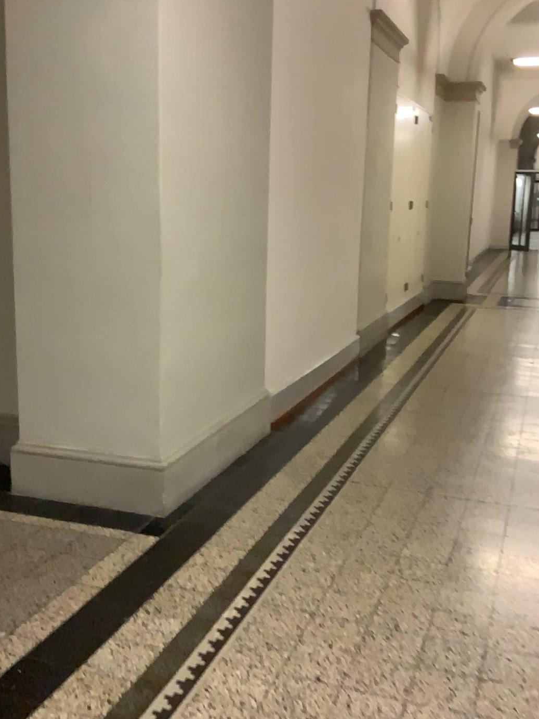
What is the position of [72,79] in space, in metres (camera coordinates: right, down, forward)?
(-0.86, -1.23, 3.64)

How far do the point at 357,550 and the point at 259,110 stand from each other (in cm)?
244

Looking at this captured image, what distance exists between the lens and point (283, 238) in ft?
16.2

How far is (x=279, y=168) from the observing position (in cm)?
477

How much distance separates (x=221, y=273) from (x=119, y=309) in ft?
2.43

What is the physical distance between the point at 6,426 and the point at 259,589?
203 cm

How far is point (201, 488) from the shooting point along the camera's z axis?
14.0ft

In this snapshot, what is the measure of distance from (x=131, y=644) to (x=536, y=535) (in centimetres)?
196

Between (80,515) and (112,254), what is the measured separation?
121 cm

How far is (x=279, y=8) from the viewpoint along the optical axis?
182 inches

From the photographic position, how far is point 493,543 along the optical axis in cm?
372

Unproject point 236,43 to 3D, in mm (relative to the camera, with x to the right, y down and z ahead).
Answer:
(-169, -1619, 4259)

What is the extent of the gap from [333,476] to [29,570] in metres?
1.77

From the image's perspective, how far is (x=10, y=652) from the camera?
2.75 metres

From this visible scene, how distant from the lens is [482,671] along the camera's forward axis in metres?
2.72

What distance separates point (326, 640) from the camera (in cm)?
288

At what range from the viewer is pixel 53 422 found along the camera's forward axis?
4.01 metres

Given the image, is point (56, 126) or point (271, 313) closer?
point (56, 126)

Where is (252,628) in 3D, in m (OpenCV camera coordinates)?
(-0.06, 0.94, 2.94)
